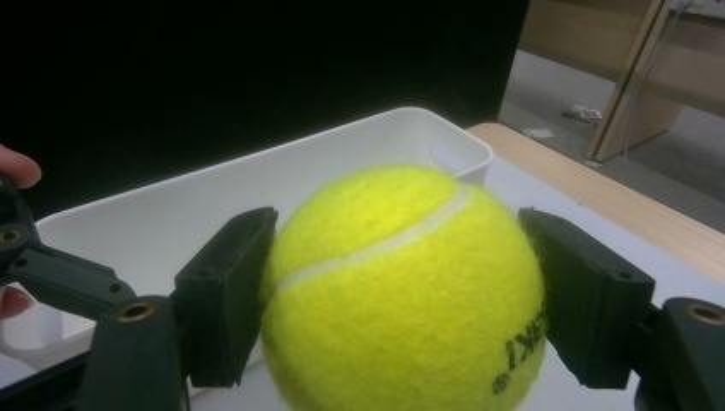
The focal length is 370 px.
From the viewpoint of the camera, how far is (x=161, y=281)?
25.5 centimetres

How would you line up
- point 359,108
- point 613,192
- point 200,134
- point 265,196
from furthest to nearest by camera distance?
point 359,108 > point 200,134 > point 613,192 > point 265,196

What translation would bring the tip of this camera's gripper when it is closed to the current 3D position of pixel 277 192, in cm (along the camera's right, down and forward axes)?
(-7.1, -1.9, 16.3)

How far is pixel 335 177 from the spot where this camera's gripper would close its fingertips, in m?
0.191

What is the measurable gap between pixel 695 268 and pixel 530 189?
0.485ft

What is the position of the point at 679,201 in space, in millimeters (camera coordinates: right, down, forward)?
(1250, -21, 1444)

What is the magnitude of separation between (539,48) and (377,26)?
1.038m

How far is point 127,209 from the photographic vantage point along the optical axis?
22.5 cm

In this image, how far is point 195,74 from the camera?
0.843 metres

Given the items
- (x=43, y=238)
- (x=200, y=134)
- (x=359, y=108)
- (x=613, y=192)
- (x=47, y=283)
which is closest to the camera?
(x=47, y=283)

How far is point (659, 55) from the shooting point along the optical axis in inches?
51.88

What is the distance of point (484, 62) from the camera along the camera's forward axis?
4.069ft

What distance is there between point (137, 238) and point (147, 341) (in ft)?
0.709

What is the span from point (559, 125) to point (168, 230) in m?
2.088

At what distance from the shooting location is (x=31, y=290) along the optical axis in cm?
11.0

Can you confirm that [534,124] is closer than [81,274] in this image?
No

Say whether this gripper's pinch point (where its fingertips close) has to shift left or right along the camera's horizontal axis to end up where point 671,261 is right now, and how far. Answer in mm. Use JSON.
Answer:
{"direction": "right", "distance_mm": 243}

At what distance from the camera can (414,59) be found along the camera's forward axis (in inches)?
44.69

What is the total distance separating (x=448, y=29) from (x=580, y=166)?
2.679 ft

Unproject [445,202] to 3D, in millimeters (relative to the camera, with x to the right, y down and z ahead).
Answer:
(14, -1, 61)

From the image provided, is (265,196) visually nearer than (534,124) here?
Yes

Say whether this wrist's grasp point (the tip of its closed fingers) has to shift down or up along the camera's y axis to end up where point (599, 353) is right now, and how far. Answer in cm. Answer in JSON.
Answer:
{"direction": "down", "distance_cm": 1.8}

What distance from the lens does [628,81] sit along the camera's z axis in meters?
1.416

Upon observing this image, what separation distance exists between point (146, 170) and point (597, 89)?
246.9 cm

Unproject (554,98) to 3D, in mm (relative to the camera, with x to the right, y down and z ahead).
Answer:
(1142, -638, 2177)

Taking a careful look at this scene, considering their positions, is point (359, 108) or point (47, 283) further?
point (359, 108)

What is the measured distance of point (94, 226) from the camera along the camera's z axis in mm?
220
